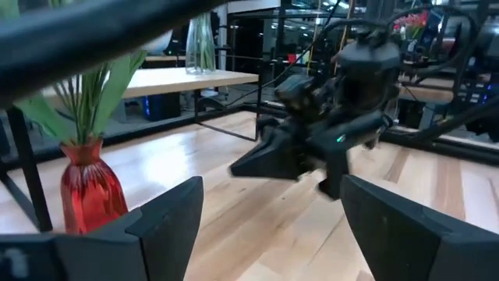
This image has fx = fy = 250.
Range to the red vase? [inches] 9.8 inches
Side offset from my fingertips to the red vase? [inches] left 6.5 inches
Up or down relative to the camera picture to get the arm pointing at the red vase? down
